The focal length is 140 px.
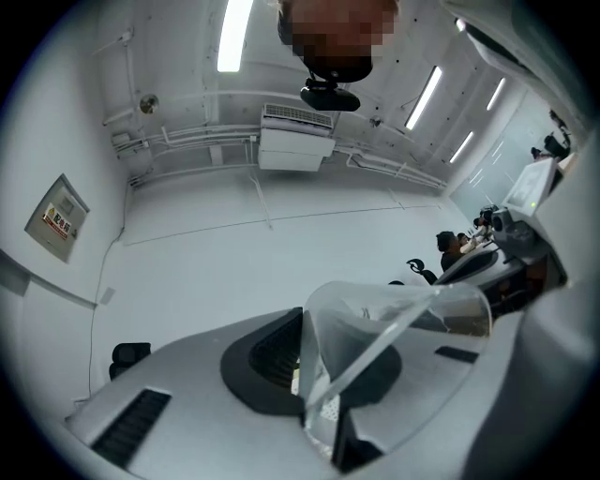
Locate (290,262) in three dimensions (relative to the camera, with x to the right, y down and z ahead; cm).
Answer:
(-10.3, 20.1, 125.0)

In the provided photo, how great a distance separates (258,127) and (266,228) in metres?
1.258

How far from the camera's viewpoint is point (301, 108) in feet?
4.316

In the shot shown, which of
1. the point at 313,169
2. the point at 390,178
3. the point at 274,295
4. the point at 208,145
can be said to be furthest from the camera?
the point at 390,178

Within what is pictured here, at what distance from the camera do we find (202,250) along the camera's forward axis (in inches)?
43.54

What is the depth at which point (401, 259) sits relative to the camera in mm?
1571

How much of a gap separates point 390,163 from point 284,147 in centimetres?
187.7

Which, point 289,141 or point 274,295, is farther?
point 289,141

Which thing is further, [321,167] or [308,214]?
[321,167]

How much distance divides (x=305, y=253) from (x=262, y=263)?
401 mm

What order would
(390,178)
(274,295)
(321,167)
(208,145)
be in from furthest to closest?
(390,178) > (321,167) > (208,145) > (274,295)

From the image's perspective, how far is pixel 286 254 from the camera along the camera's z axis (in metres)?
1.280

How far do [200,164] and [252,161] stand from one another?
73.8cm

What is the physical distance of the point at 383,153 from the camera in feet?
7.620

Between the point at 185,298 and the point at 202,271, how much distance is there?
0.261 m

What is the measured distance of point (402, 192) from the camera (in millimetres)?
2557

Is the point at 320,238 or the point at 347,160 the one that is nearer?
the point at 320,238

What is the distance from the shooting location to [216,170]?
165.9 cm

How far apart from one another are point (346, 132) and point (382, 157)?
0.792 meters

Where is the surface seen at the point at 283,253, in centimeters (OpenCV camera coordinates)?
(-16.6, 12.8, 128.0)

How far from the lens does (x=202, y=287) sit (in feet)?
3.138

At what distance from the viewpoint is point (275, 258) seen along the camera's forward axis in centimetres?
123.8

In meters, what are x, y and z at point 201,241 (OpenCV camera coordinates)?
(-0.929, 0.017, 1.148)
